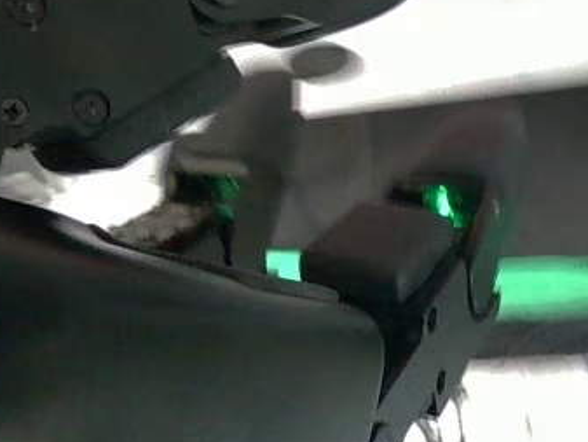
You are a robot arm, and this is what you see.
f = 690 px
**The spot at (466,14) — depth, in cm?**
43.6cm.

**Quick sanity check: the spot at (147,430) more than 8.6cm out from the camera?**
Nope.

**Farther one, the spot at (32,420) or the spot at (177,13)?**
The spot at (177,13).

